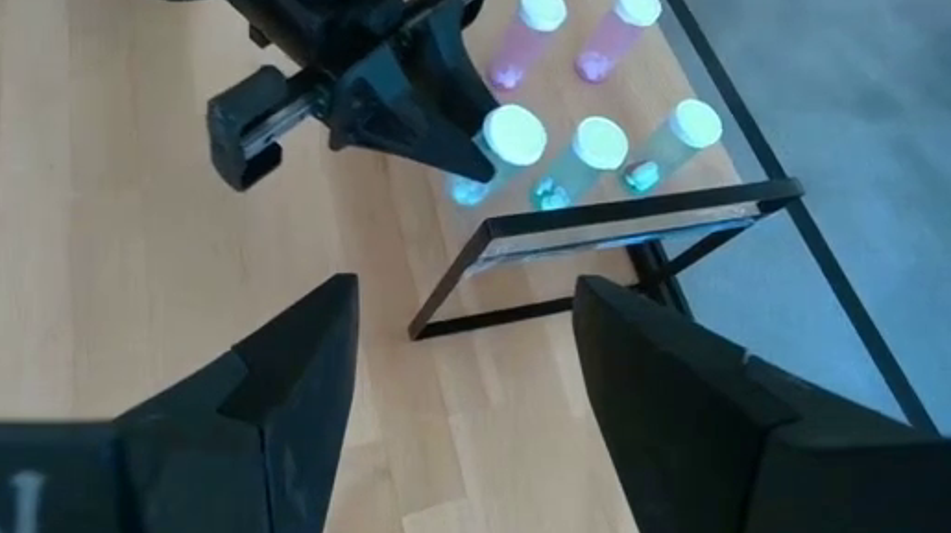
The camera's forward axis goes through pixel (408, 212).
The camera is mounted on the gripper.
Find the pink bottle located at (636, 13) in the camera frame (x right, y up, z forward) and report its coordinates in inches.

(5.2, 4.4, 13.6)

